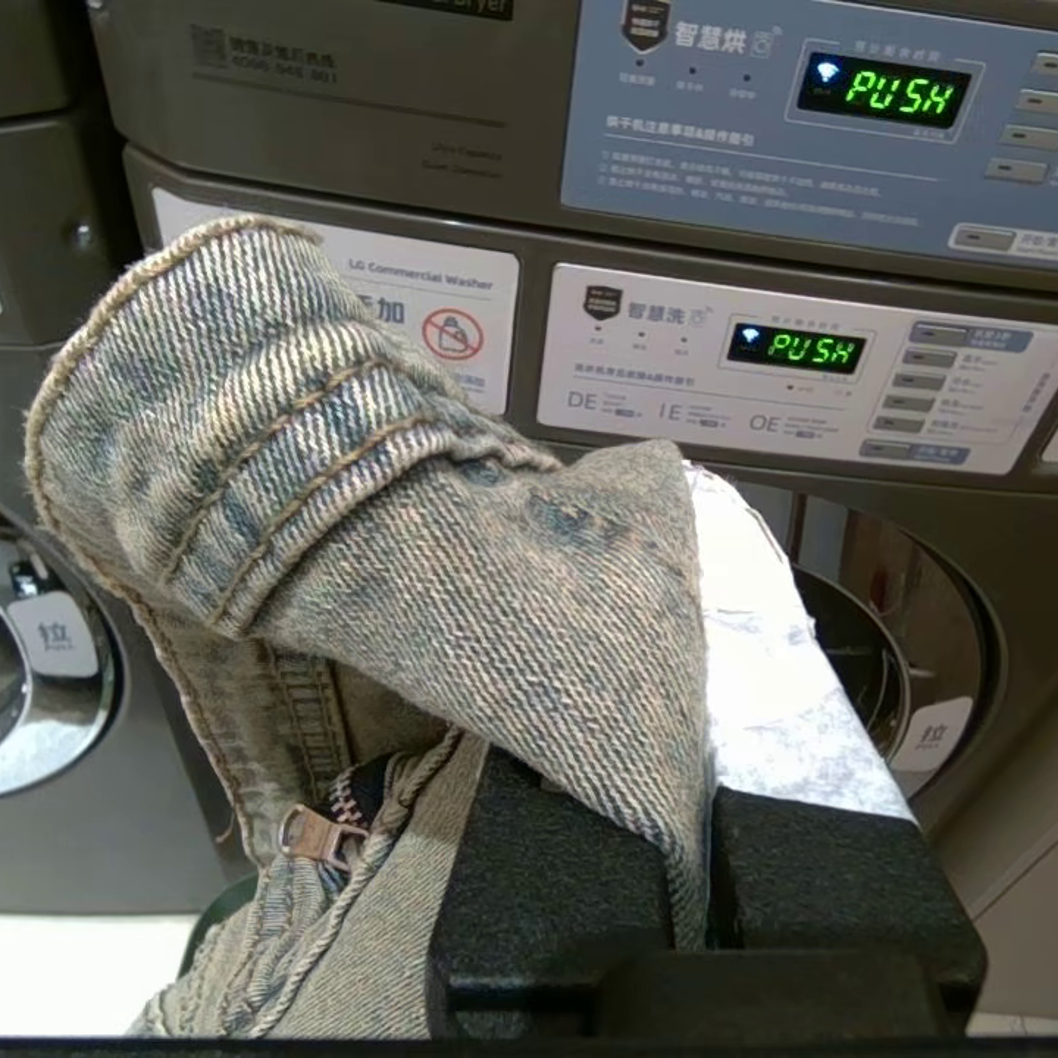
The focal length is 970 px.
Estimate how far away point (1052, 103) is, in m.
0.414
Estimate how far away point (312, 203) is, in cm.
47.0
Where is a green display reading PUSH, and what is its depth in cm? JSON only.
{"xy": [853, 85], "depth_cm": 41.1}
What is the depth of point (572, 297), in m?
0.494
